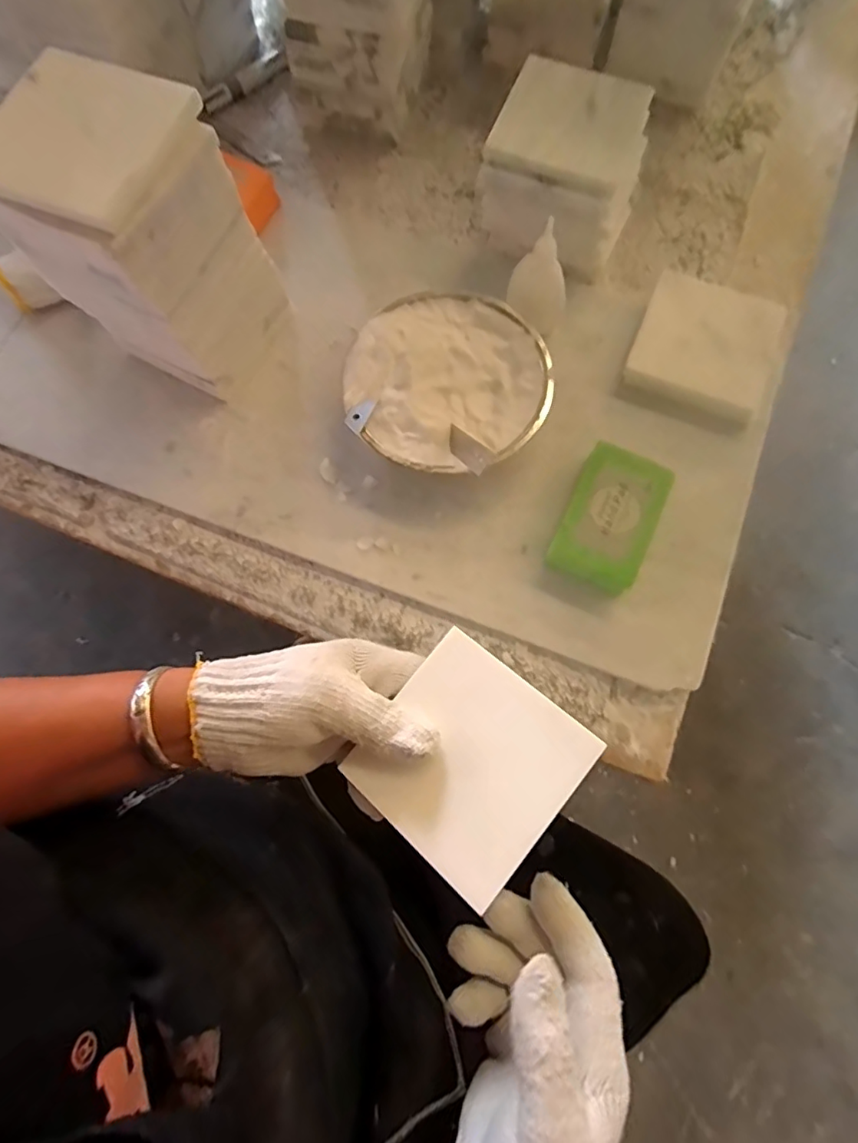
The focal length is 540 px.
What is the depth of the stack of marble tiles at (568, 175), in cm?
43.2
